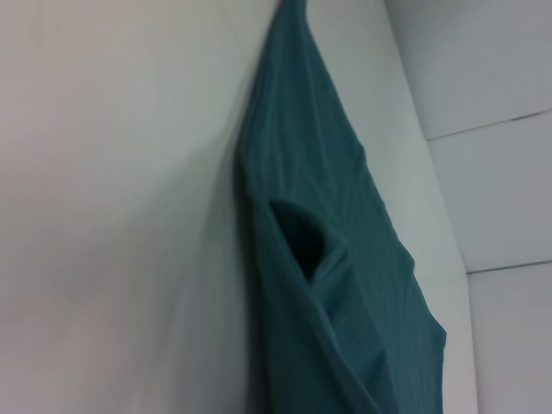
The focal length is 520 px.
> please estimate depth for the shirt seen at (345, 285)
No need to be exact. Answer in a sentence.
In camera coordinates, the shirt seen at (345, 285) has a depth of 291 mm.
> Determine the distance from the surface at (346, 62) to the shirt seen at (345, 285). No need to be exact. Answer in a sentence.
The surface at (346, 62) and the shirt seen at (345, 285) sit about 329 mm from each other.
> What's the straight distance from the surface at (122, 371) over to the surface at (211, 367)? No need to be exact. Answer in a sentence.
The distance separating the surface at (122, 371) and the surface at (211, 367) is roughly 57 mm.
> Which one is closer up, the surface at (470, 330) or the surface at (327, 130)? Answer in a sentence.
Out of the surface at (470, 330) and the surface at (327, 130), closest to the camera is the surface at (327, 130).
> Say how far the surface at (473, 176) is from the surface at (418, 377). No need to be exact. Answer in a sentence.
The distance separating the surface at (473, 176) and the surface at (418, 377) is roughly 541 mm.
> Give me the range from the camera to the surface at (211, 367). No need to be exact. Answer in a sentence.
From the lens, the surface at (211, 367) is about 238 mm away.
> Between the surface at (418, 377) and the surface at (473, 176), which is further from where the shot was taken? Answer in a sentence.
Between the surface at (473, 176) and the surface at (418, 377), the more distant from the lens is the surface at (473, 176).
